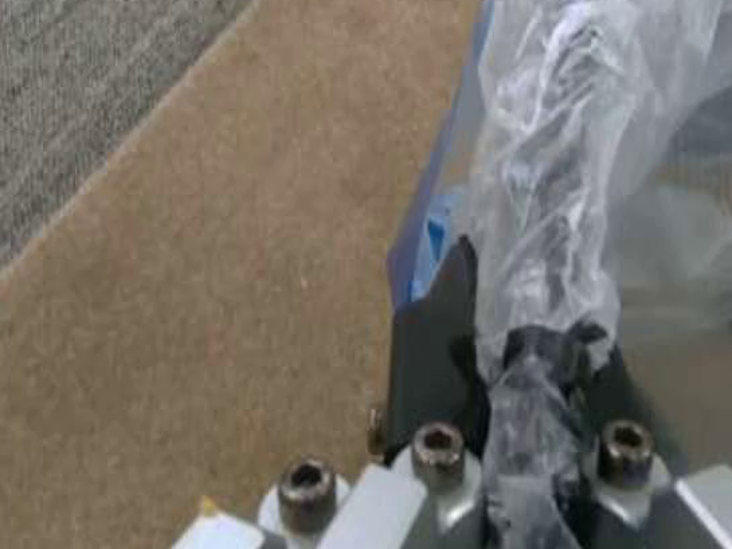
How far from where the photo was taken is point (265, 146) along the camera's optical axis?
0.492m

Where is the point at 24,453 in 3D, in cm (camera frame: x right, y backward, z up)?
(-18.3, -36.8, -7.3)

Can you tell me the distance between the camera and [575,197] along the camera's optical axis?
11.0 cm

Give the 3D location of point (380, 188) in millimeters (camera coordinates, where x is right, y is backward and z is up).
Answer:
(13, -495, 48)

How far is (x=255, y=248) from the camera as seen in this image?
45.2 centimetres

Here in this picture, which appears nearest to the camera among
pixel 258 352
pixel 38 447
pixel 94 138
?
pixel 38 447

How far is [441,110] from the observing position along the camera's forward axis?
0.544 meters

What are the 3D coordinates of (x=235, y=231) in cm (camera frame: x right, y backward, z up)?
(-8.7, -45.6, 2.2)

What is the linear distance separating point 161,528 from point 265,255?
0.150 metres

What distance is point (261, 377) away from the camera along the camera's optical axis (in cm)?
41.1

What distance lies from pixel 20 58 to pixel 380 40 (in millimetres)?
273

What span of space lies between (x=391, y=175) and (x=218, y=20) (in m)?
0.175

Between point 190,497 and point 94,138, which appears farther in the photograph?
point 94,138

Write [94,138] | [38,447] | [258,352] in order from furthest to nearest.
[94,138] > [258,352] > [38,447]

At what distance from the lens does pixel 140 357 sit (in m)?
0.404

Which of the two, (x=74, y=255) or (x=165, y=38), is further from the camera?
(x=165, y=38)

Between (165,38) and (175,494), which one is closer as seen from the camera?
(175,494)

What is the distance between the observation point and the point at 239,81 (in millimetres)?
515

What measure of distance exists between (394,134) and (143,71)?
0.193m

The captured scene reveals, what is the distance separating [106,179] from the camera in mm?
455

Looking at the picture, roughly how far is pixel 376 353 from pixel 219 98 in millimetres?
195

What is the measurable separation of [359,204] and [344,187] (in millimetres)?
16

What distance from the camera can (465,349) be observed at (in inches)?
4.40
